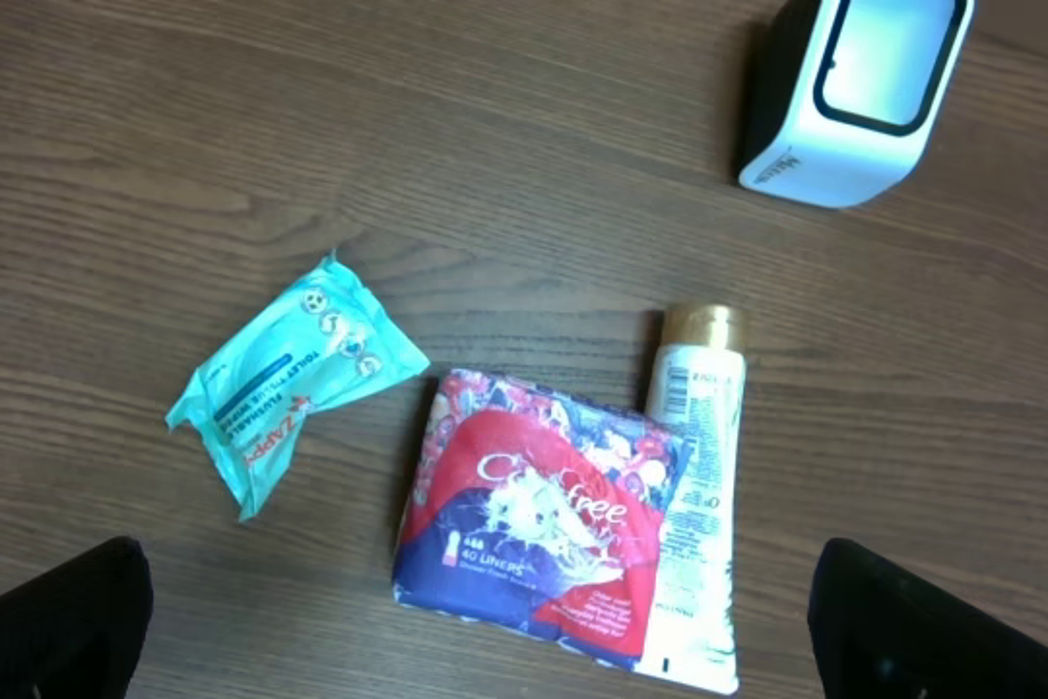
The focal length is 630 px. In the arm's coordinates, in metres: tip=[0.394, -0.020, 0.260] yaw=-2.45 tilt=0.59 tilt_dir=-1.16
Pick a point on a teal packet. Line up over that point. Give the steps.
Teal packet: pixel (321, 350)
Spot straight below the gripper: (377, 460)
Gap right in the image ≈ -0.031 m
Gap up in the image ≈ 0.058 m
Image right, in the arm's axes = (cos(yaw), sin(yaw)) = (cos(-2.45), sin(-2.45)) = (-0.770, -0.638)
Image up, in the arm's axes = (-sin(yaw), cos(yaw)) = (0.638, -0.770)
Move = gap right × image right + gap up × image up = -0.031 × (-0.770, -0.638) + 0.058 × (0.638, -0.770) = (0.061, -0.025) m
Target = tip + move = (0.394, -0.020) + (0.061, -0.025) = (0.455, -0.045) m
Distance to move = √(0.061² + (-0.025)²) = 0.066 m
Lined up to begin with (within 0.02 m)? 0.066 ≥ 0.02, so no
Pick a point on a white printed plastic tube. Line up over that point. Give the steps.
White printed plastic tube: pixel (701, 366)
Spot straight below the gripper: (377, 460)
Gap right in the image ≈ 0.170 m
Gap up in the image ≈ 0.053 m
Image right, in the arm's axes = (cos(yaw), sin(yaw)) = (cos(-2.45), sin(-2.45)) = (-0.770, -0.638)
Image up, in the arm's axes = (-sin(yaw), cos(yaw)) = (0.638, -0.770)
Move = gap right × image right + gap up × image up = 0.170 × (-0.770, -0.638) + 0.053 × (0.638, -0.770) = (-0.097, -0.149) m
Target = tip + move = (0.394, -0.020) + (-0.097, -0.149) = (0.297, -0.169) m
Distance to move = √((-0.097)² + (-0.149)²) = 0.178 m
Lined up to begin with (within 0.02 m)? 0.178 ≥ 0.02, so no
